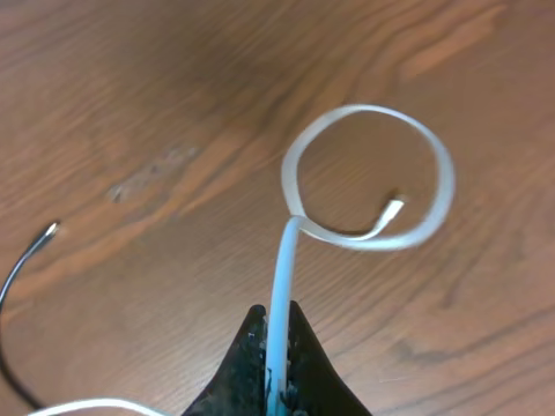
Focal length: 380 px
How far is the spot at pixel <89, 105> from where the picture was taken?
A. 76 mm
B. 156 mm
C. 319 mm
C. 319 mm
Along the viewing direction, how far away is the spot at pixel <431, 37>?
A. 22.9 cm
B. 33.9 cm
B. 33.9 cm
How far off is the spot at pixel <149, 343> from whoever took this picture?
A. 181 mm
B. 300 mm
B. 300 mm
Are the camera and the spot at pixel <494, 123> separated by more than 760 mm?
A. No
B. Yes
A. No
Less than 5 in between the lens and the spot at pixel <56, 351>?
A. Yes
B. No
B. No
